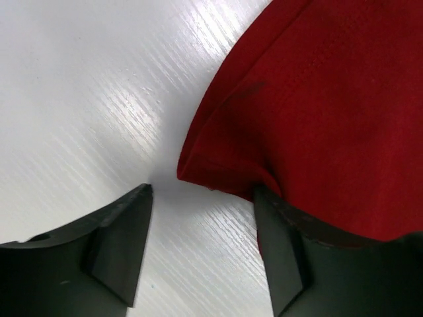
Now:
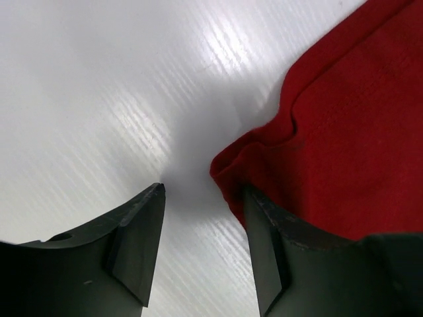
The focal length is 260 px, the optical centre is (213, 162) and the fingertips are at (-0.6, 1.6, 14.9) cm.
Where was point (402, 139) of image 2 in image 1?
[396, 76]
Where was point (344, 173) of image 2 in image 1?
[336, 119]
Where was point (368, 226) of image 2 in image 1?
[365, 175]
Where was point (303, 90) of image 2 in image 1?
[282, 31]
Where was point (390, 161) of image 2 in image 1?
[385, 101]
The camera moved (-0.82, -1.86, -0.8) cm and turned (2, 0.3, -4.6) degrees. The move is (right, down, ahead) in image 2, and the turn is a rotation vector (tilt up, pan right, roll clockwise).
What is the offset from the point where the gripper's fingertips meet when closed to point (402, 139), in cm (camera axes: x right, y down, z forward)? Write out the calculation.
Same point in image 1: (396, 76)
Lens distortion: small
Without the rotation = (396, 76) rotated by (-2, -0.3, 4.6) degrees = (398, 101)
Disparity in y = 101 - 139 = -38 px
Pixels from centre = 101 - 162 = -61 px
Depth = (focal length * move down - pixels from centre * move ahead) / disparity = (260 * (-1.86) - (-61) * (-0.8)) / (-38) = (-483.6 - 48.8) / (-38) = -532.4 / (-38) = 14.0 cm
Right of the camera ≈ 10.4 cm
Down from the camera ≈ -1.2 cm
From the fingertips = (right, down, depth) - fingertips = (10.4, -1.2, 14.0) - (-0.6, 1.6, 14.9) = (11.0, -2.8, -0.9) cm
Between the fingers? no
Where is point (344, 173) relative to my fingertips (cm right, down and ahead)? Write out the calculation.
Same point in image 1: (336, 119)
Lens distortion: small
Without the rotation = (336, 119) rotated by (-2, -0.3, 4.6) degrees = (336, 138)
Disparity in y = 138 - 173 = -35 px
Pixels from centre = 138 - 162 = -24 px
Depth = (focal length * move down - pixels from centre * move ahead) / disparity = (260 * (-1.86) - (-24) * (-0.8)) / (-35) = (-483.6 - 19.2) / (-35) = -502.8 / (-35) = 14.4 cm
Right of the camera = (x - centre x) * depth / focal length = (344 - 213) * 14.4 / 260 = 7.3 cm
Down from the camera = (y - centre y) * depth / focal length = (173 - 162) * 14.4 / 260 = 0.6 cm
From the fingertips = (right, down, depth) - fingertips = (7.3, 0.6, 14.4) - (-0.6, 1.6, 14.9) = (7.9, -1.0, -0.5) cm
Between the fingers? no
